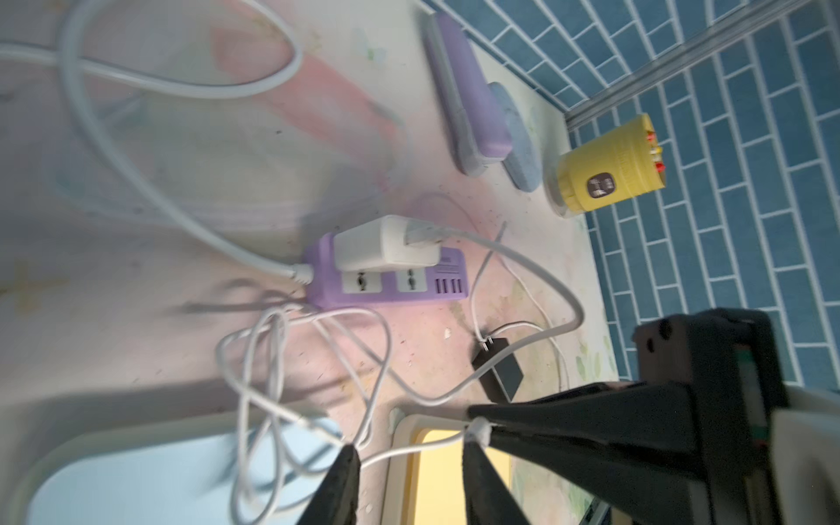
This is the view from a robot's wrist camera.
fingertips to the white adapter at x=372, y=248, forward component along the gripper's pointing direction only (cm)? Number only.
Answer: 9.5
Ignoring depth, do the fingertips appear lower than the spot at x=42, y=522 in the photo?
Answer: No.
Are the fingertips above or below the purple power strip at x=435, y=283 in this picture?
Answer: Below.
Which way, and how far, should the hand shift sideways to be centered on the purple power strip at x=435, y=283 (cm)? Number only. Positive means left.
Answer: -2.3
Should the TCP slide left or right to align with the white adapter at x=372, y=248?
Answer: left
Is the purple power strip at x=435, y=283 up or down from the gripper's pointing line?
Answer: down
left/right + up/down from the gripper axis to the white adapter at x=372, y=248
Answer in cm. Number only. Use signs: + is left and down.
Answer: [2.2, -2.7]
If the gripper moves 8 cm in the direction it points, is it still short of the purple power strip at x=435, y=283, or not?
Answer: Yes.
